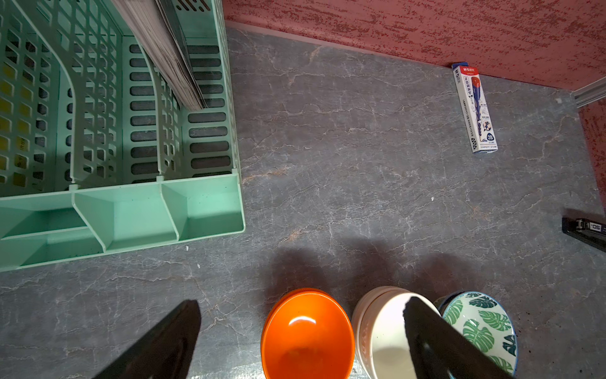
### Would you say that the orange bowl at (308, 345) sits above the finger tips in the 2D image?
No.

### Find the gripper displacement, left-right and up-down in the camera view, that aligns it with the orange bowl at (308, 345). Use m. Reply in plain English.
0.010 m to the right and 0.223 m down, then it's aligned.

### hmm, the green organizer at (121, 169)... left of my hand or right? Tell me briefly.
Left.

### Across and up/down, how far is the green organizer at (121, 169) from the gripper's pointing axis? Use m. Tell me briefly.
It's 0.254 m to the left and 0.025 m down.

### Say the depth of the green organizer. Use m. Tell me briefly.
That's 0.299 m.

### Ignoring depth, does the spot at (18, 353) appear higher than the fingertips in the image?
No.

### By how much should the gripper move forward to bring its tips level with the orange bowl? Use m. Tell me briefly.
The orange bowl is 0.106 m ahead.

